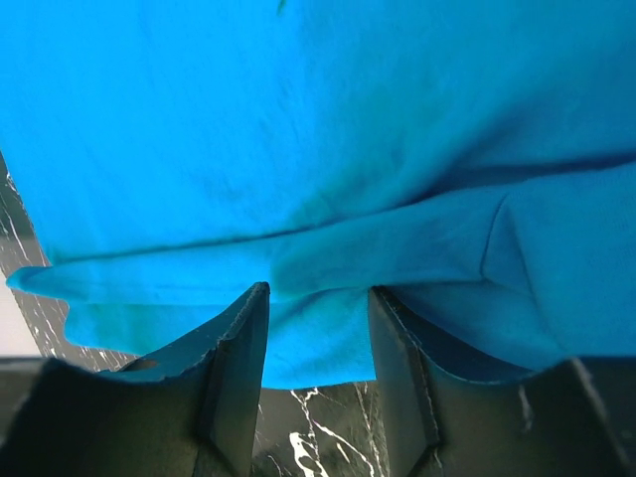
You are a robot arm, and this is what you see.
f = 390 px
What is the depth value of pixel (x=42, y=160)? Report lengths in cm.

31.0 centimetres

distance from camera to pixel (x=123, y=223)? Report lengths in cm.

25.8 centimetres

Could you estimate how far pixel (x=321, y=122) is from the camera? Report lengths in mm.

138 millimetres

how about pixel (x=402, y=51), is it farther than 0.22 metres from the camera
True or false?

False

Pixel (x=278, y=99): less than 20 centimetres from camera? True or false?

True

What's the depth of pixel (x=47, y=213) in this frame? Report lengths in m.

0.340 metres

